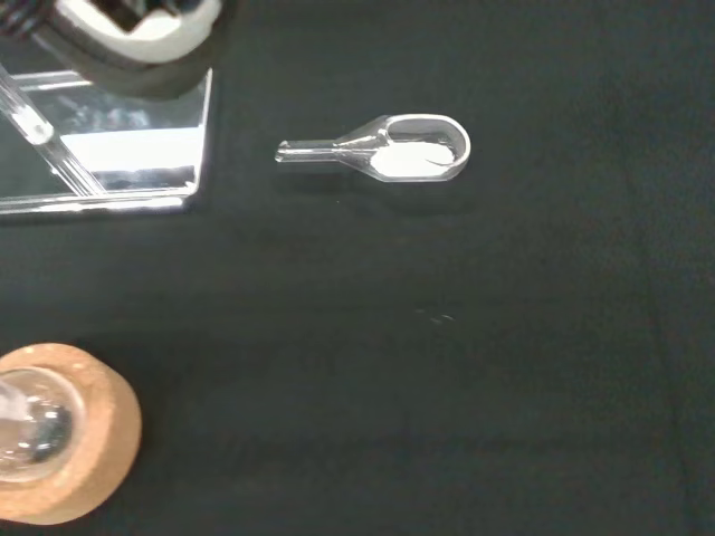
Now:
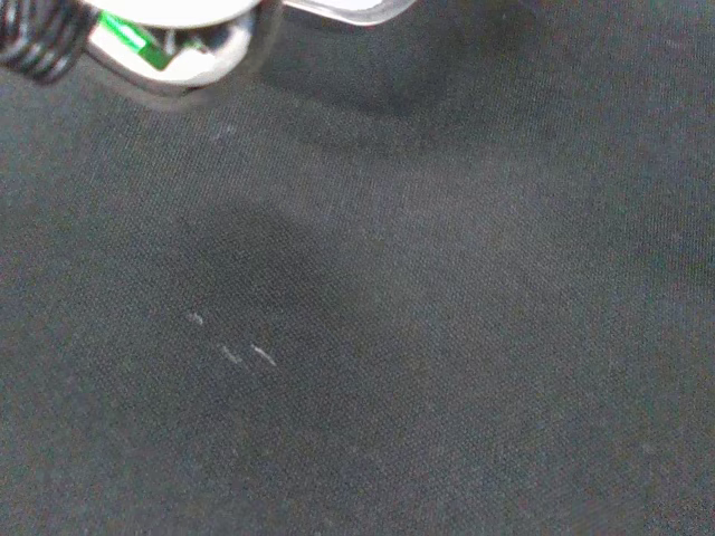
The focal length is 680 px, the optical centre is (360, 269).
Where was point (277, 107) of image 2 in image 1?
[421, 222]
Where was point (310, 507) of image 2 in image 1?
[484, 365]
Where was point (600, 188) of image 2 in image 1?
[565, 215]
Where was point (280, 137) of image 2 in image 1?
[427, 234]
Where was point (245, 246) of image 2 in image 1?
[428, 280]
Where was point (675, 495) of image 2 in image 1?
[625, 326]
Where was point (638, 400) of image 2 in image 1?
[601, 295]
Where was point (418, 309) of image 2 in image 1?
[503, 285]
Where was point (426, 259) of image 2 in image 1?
[500, 265]
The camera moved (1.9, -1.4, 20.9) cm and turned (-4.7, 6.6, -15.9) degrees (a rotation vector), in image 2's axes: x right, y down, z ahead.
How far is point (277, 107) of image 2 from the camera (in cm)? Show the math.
Same point in image 1: (421, 222)
Lens distortion: small
Without the rotation = (421, 222) rotated by (4.7, -6.6, 15.9) degrees = (362, 174)
Shift in x = 362 - 277 = 85 px
Pixels from centre = 362 - 360 = 2 px
Depth = (focal length * move right - pixels from centre * move ahead) / shift = (680 * 1.9 - 2 * 20.9) / 85 = (1292 - 41.8) / 85 = 1250.2 / 85 = 14.7 cm
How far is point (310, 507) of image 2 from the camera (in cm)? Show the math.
Same point in image 1: (484, 365)
Lens distortion: small
Without the rotation = (484, 365) rotated by (4.7, -6.6, 15.9) degrees = (382, 327)
Shift in y = 327 - 507 = -180 px
Pixels from centre = 327 - 269 = 58 px
Depth = (focal length * move down - pixels from centre * move ahead) / shift = (680 * (-1.4) - 58 * 20.9) / (-180) = (-952 - 1212.2) / (-180) = -2164.2 / (-180) = 12.0 cm
